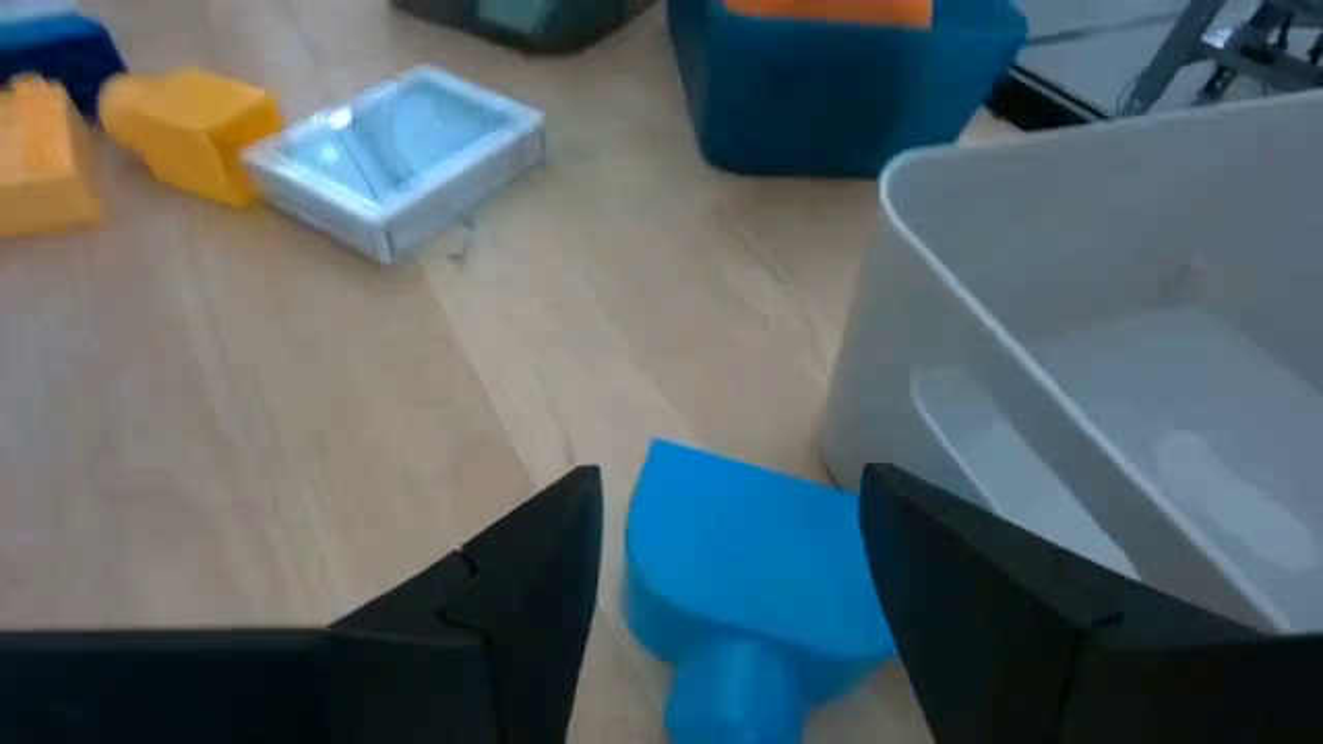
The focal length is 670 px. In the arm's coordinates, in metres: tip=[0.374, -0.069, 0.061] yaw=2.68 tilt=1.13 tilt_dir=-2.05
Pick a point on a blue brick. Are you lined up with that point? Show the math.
Blue brick: at (749, 573)
Spot straight below the gripper: (710, 580)
Error right in the image ≈ 0.008 m
Error up in the image ≈ 0.002 m
Image right, in the arm's axes = (cos(yaw), sin(yaw)) = (cos(2.68), sin(2.68)) = (-0.895, 0.445)
Image up, in the arm's axes = (-sin(yaw), cos(yaw)) = (-0.445, -0.895)
Move = error right · image right + error up · image up = 0.008 · (-0.895, 0.445) + 0.002 · (-0.445, -0.895) = (-0.008, 0.002) m
Goal = tip + move = (0.374, -0.069) + (-0.008, 0.002) = (0.366, -0.067) m
Length of the move = √((-0.008)² + 0.002²) = 0.008 m
Lined up (within 0.02 m)? 0.008 < 0.02, so yes
